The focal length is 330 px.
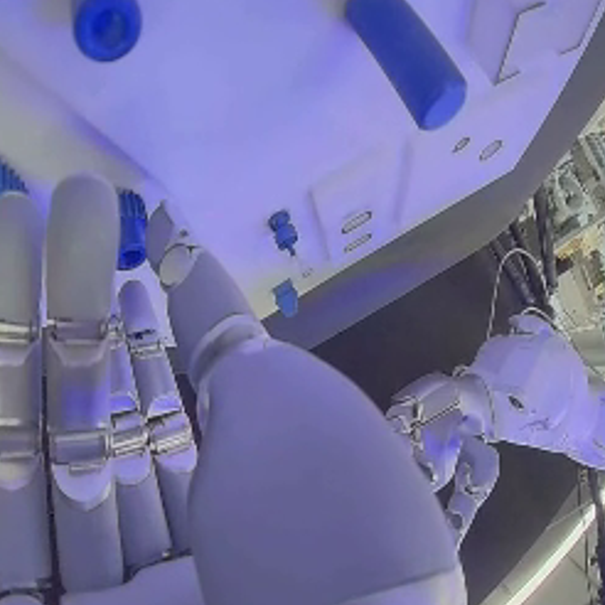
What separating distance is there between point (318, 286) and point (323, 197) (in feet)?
0.498

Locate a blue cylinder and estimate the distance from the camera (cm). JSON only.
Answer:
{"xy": [402, 47], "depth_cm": 8.0}

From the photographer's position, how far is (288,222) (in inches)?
7.49

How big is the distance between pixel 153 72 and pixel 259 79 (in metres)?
0.033

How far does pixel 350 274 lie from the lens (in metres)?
0.356

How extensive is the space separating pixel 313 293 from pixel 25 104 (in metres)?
0.307

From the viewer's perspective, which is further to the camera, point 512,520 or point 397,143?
point 512,520

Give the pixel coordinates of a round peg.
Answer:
(106, 11)

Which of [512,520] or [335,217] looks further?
[512,520]

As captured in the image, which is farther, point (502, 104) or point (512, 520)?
point (512, 520)

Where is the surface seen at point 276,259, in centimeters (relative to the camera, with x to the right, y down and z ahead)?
(-1.8, -2.4, 23.4)

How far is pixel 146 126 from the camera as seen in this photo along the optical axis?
3.61 inches

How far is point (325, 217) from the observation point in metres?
0.212

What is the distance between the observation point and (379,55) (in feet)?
0.280

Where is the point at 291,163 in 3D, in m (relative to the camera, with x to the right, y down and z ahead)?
(-0.004, -0.050, 0.148)

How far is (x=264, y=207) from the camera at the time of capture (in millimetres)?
169

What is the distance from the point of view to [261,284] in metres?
0.261

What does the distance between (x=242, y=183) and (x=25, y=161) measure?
88 millimetres

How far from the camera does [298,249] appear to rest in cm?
23.6
